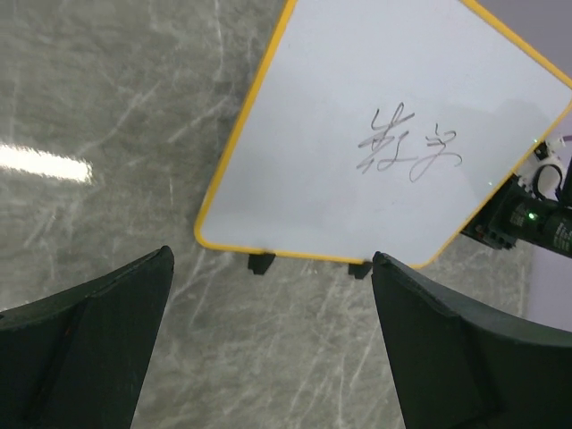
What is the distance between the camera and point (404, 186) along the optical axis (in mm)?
374

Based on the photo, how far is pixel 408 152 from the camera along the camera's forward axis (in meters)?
0.344

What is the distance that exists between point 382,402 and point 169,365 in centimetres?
33.2

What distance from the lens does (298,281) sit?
0.424 meters

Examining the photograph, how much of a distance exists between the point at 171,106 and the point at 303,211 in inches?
6.47

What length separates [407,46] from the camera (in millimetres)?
269

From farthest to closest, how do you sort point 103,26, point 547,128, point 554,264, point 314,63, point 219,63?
point 554,264, point 547,128, point 219,63, point 103,26, point 314,63

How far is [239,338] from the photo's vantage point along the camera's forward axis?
0.384 metres

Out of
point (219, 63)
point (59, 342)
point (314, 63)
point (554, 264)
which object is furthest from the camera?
point (554, 264)

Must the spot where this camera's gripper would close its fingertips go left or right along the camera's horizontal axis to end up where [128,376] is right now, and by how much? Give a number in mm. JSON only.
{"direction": "left", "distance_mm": 44}

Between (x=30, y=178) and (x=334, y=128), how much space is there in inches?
9.97

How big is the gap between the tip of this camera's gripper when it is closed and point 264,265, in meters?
0.219

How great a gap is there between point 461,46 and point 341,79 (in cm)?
10.8

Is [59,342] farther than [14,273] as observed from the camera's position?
No

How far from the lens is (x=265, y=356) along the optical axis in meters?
0.403

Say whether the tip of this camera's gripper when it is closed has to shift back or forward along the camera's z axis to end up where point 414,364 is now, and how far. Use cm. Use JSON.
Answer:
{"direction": "back", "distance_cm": 4.8}

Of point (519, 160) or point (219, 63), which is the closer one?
point (219, 63)

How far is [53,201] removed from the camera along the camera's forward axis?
0.290m

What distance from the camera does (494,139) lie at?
0.373 metres

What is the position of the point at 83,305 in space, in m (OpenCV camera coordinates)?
(-0.050, 0.022, 0.087)

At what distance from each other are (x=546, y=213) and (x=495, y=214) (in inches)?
2.22

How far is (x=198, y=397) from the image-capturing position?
0.362 meters

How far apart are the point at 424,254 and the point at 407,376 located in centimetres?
40.2

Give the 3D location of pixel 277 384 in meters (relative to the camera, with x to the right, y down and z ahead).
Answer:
(-0.009, 0.199, 0.413)

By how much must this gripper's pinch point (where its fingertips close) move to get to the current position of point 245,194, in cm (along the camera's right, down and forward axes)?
(-2.9, -3.8, 16.2)

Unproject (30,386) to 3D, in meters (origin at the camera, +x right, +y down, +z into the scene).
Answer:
(-0.051, 0.034, 0.069)

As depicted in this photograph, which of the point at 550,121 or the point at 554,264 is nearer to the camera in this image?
the point at 550,121
